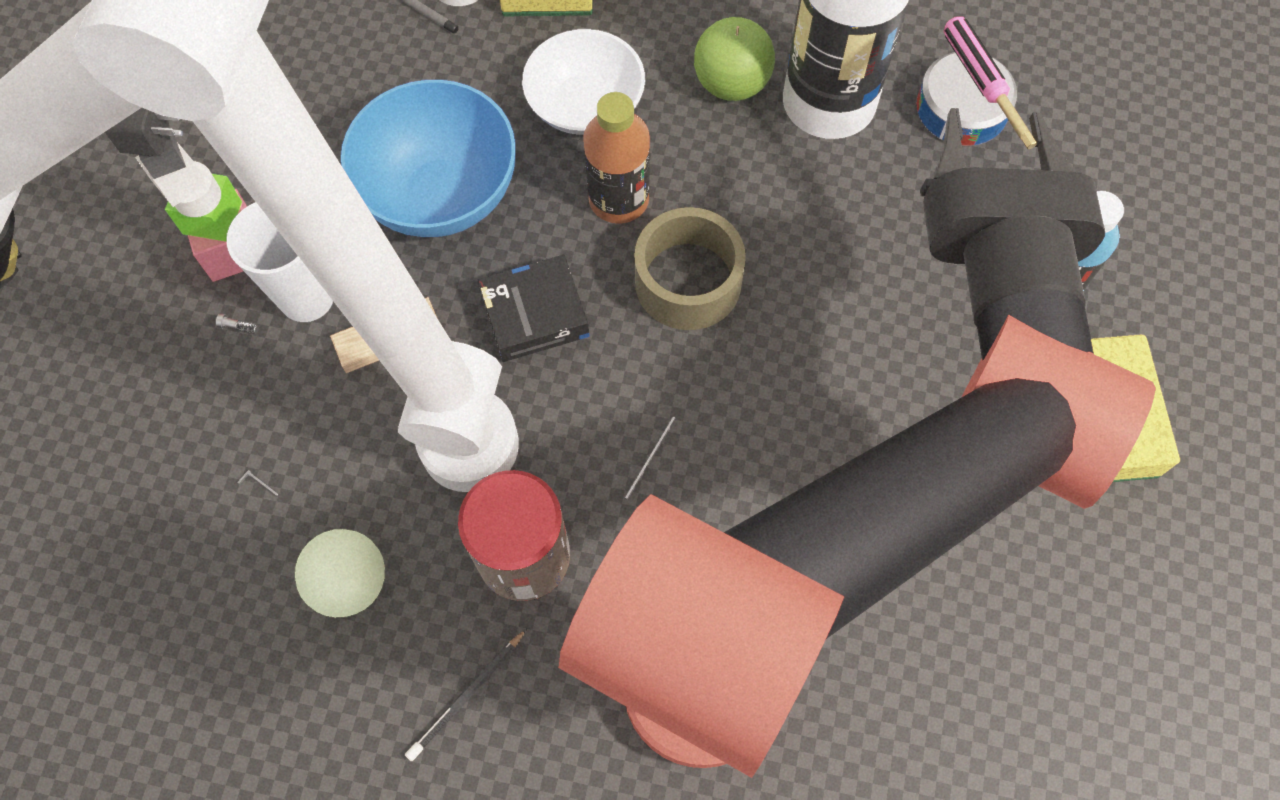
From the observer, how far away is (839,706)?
0.893 meters

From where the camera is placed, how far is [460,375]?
0.821m

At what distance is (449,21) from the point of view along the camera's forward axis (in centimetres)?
112.5

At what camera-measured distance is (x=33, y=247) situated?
1045mm

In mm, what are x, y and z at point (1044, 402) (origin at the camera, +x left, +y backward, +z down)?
(-240, -698, 1)

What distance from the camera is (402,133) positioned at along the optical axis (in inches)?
41.82

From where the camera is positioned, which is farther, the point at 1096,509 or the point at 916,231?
the point at 916,231

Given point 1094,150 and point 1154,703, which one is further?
point 1094,150

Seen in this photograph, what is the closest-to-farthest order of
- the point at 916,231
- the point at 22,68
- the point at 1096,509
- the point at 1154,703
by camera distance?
1. the point at 22,68
2. the point at 1154,703
3. the point at 1096,509
4. the point at 916,231

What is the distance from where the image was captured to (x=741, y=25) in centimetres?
104.9

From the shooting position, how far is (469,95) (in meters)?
1.039

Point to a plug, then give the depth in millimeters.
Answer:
(142,133), 848 millimeters

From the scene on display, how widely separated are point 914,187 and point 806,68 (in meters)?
0.149

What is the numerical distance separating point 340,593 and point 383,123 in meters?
0.429

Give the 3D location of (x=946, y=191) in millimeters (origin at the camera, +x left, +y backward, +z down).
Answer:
(-208, -798, -142)

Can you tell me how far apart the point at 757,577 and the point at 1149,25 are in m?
0.878

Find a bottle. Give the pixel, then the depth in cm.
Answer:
[617,160], 96.2 cm

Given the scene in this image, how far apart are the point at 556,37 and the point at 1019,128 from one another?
17.50 inches

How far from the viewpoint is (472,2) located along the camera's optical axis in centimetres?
114.3
